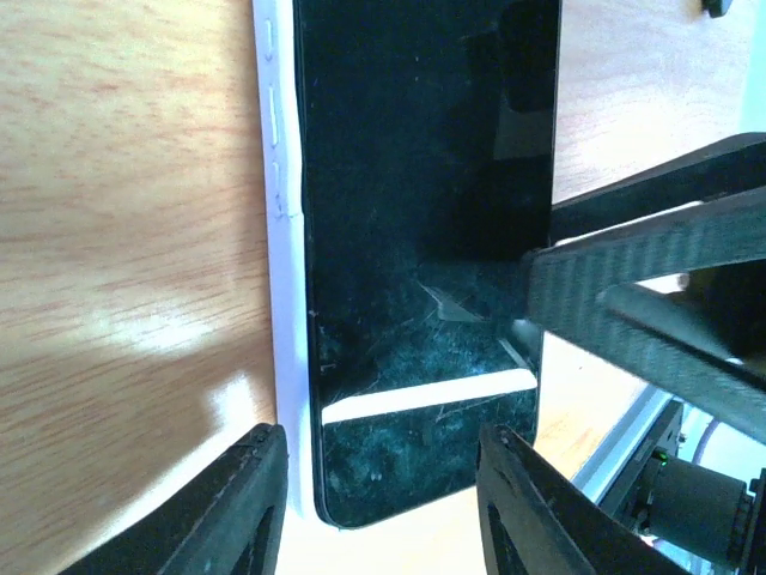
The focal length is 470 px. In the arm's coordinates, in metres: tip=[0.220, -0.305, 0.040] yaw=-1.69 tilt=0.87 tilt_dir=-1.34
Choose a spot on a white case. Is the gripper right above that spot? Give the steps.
White case: pixel (278, 240)
Where the gripper would land: (322, 420)
Gap right in the image ≈ -0.007 m
Gap up in the image ≈ 0.041 m
Image right, in the arm's axes = (cos(yaw), sin(yaw)) = (cos(-1.69), sin(-1.69)) = (-0.119, -0.993)
Image up, in the arm's axes = (-sin(yaw), cos(yaw)) = (0.993, -0.119)
Move = gap right * image right + gap up * image up = -0.007 * (-0.119, -0.993) + 0.041 * (0.993, -0.119) = (0.042, 0.002) m
Goal = tip + move = (0.220, -0.305) + (0.042, 0.002) = (0.262, -0.303) m
Distance to move = sqrt(0.042^2 + 0.002^2) = 0.042 m
Lined up (within 0.02 m)? 0.042 >= 0.02, so no
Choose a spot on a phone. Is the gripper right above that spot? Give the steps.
Phone: pixel (419, 240)
Where the gripper would land: (322, 420)
Gap right in the image ≈ 0.024 m
Gap up in the image ≈ 0.040 m
Image right, in the arm's axes = (cos(yaw), sin(yaw)) = (cos(-1.69), sin(-1.69)) = (-0.119, -0.993)
Image up, in the arm's axes = (-sin(yaw), cos(yaw)) = (0.993, -0.119)
Move = gap right * image right + gap up * image up = 0.024 * (-0.119, -0.993) + 0.040 * (0.993, -0.119) = (0.037, -0.029) m
Goal = tip + move = (0.220, -0.305) + (0.037, -0.029) = (0.257, -0.334) m
Distance to move = sqrt(0.037^2 + (-0.029)^2) = 0.047 m
Lined up (within 0.02 m)? 0.047 >= 0.02, so no
